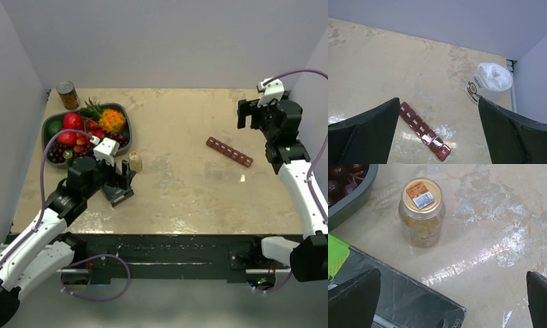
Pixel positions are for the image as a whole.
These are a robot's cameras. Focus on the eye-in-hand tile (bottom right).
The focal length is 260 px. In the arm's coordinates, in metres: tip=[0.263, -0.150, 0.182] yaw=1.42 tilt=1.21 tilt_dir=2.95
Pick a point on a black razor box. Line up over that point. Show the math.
Black razor box: pixel (410, 324)
Going straight down, the gripper lands at: (443, 300)
Offset right in the picture ≈ -0.031 m
Offset up in the picture ≈ -0.023 m
Picture right, in the arm's axes = (cos(yaw), sin(yaw)) = (cos(1.42), sin(1.42)) = (0.150, 0.989)
Picture up, in the arm's axes = (-sin(yaw), cos(yaw)) = (-0.989, 0.150)
Move = offset right × picture right + offset up × picture up = -0.031 × (0.150, 0.989) + (-0.023) × (-0.989, 0.150) = (0.018, -0.034) m
Target = tip + move = (0.263, -0.150) + (0.018, -0.034) = (0.281, -0.184) m
Length of the move = √(0.018² + (-0.034)²) = 0.038 m
Already lined up (within 0.02 m)? 0.038 ≥ 0.02, so no
